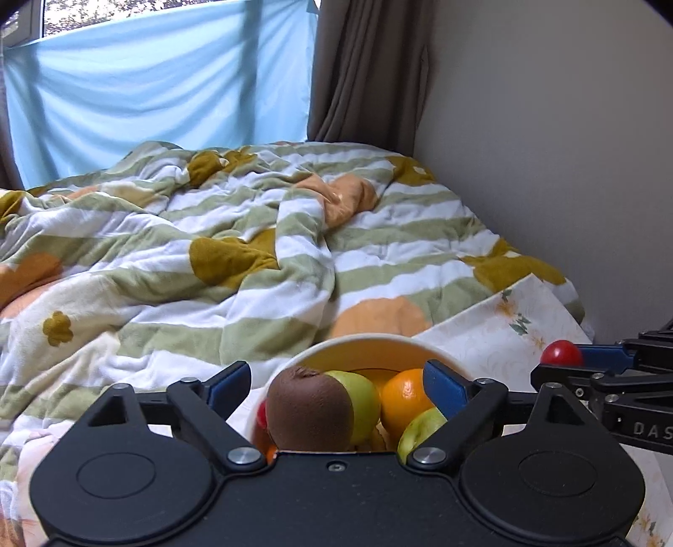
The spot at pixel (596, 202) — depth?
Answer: 567 millimeters
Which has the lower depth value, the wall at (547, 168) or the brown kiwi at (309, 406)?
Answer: the brown kiwi
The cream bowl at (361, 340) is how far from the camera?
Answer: 244 millimeters
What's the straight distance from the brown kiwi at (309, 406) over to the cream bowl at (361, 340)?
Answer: 106 millimeters
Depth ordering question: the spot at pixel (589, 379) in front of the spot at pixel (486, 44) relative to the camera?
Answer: yep
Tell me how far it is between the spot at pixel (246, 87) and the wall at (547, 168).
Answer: 1096 millimeters
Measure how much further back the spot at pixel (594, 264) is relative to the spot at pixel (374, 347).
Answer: 371 millimeters
